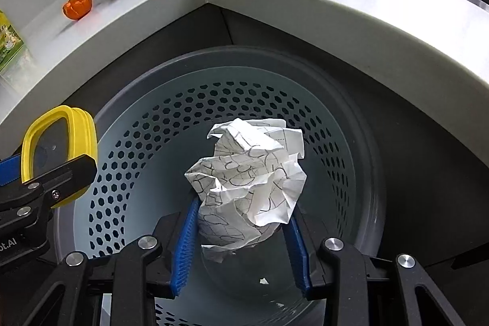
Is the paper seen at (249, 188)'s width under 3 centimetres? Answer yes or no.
No.
